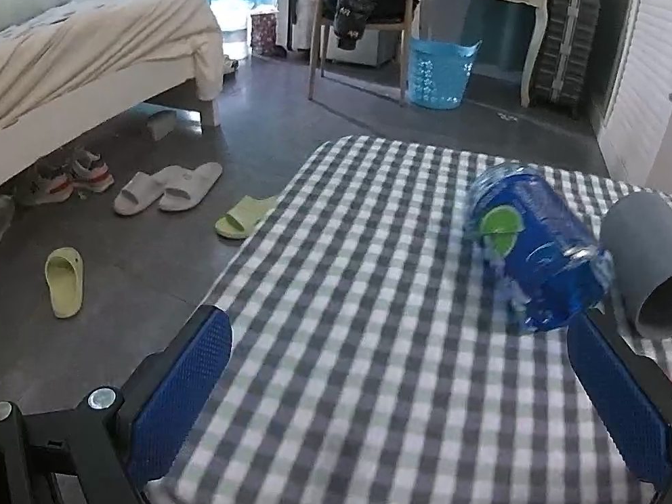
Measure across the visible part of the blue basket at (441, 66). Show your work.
Physical size ≈ 29.5 cm
Opposite edges: (408, 72), (469, 76)
Apparent size = sqrt((469 - 408)^2 + (76 - 72)^2) = 61 px
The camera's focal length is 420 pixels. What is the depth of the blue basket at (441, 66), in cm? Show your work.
Distance = focal length * physical size / apparent size = 420 * 29.5 / 61 = 203.1 cm
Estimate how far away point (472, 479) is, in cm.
16.1
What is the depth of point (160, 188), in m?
1.123
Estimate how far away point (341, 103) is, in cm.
195.1
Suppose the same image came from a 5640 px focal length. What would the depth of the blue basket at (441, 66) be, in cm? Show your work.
Distance = focal length * physical size / apparent size = 5640 * 29.5 / 61 = 2727.5 cm
